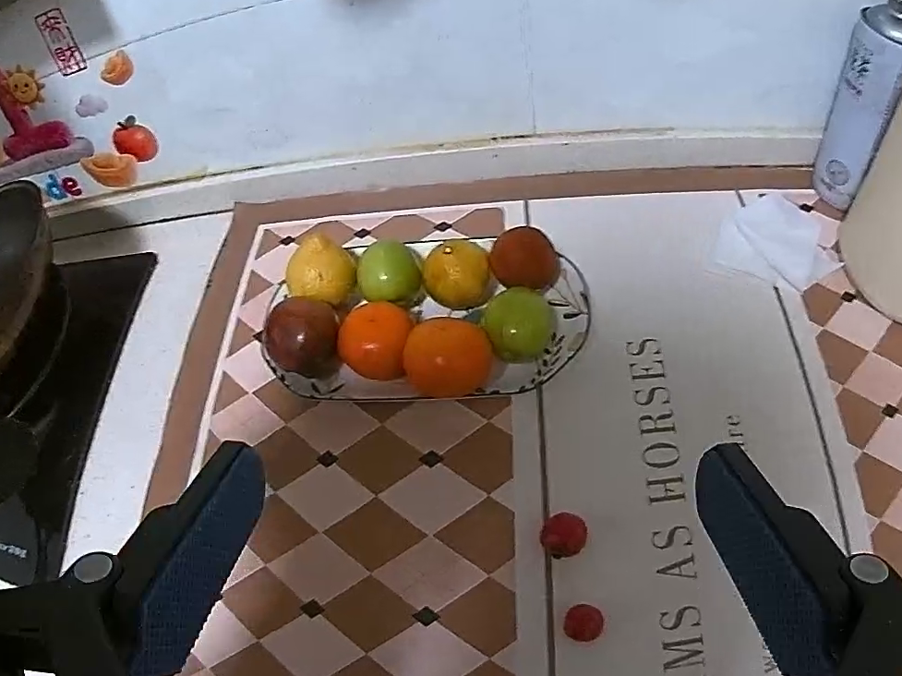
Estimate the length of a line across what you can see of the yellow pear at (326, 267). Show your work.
Real span: about 6.0 cm
Endpoints: (289, 258), (356, 276)
Apparent span = sqrt((356 - 289)^2 + (276 - 258)^2) = 69 px
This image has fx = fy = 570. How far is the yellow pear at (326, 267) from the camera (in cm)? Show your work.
Depth = focal length * real span / apparent span = 570 * 6.0 / 69 = 49.6 cm
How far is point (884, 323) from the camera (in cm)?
43.2
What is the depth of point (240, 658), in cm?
32.3
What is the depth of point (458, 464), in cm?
41.0
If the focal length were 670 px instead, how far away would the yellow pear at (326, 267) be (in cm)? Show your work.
Depth = focal length * real span / apparent span = 670 * 6.0 / 69 = 58.3 cm
